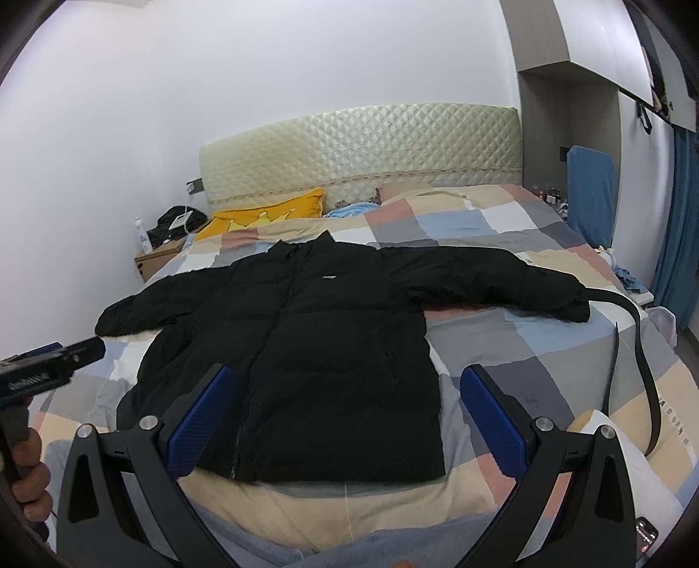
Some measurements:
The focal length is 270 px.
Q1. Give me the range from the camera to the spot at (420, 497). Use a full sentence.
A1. The range from the camera to the spot at (420, 497) is 9.1 in.

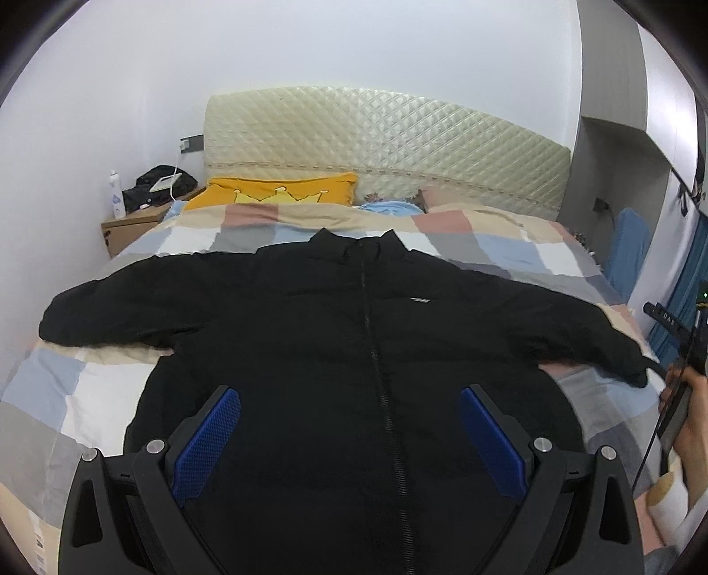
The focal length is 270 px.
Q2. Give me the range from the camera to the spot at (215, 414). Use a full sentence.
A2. The range from the camera to the spot at (215, 414) is 3.4 in.

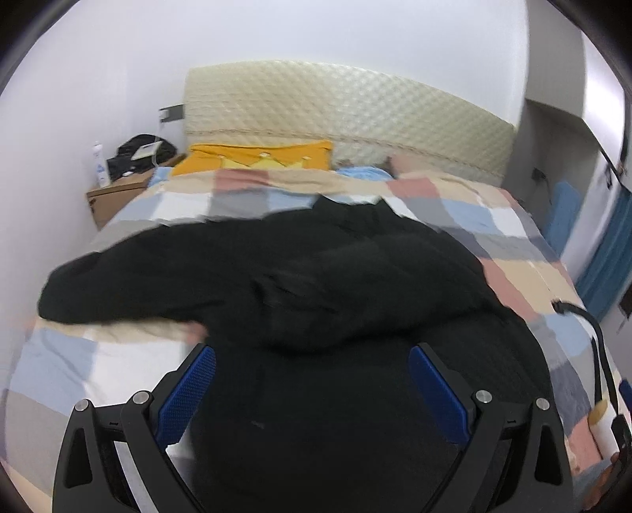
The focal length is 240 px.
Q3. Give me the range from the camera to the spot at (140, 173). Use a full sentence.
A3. The range from the camera to the spot at (140, 173) is 31.7 in.

